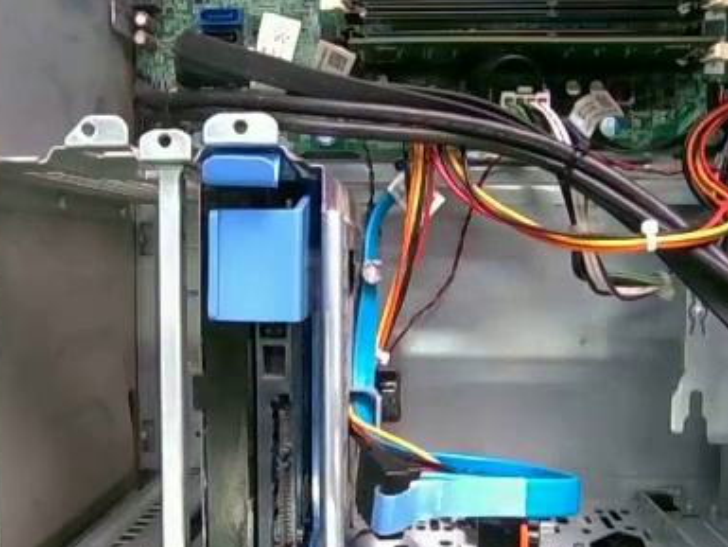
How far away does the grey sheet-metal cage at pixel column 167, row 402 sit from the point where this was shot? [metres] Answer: about 0.179 metres
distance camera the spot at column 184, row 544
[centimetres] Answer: about 17.9 centimetres
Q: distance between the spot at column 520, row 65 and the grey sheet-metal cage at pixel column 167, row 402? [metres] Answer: about 0.194 metres
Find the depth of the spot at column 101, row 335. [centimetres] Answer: about 28.8 centimetres
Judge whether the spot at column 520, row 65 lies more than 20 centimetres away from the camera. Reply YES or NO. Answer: YES
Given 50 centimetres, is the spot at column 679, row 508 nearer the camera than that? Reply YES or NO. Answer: YES
